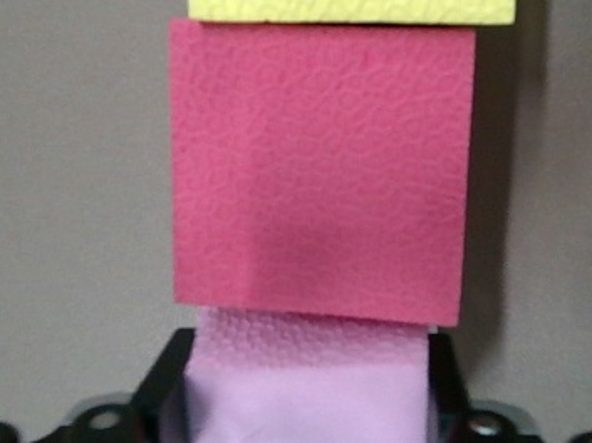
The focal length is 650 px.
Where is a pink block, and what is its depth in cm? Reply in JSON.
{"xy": [322, 136], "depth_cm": 12.5}
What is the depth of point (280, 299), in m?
0.132
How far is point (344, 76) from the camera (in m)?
0.123
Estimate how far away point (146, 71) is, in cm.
18.5
